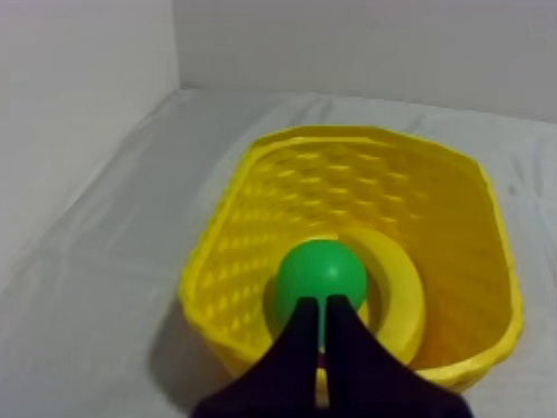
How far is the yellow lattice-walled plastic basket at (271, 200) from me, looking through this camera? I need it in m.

0.352 m

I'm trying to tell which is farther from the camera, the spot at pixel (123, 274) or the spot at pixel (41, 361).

the spot at pixel (123, 274)

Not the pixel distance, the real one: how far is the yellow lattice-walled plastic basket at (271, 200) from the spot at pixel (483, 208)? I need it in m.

0.166 m

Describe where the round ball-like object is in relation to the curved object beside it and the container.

The round object is inside the basket, next to the curved banana-like object.

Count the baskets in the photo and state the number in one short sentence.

There is one basket.

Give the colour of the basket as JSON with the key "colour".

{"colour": "yellow"}

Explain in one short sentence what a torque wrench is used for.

A torque wrench is used to tighten bolts or nuts to a specific torque.

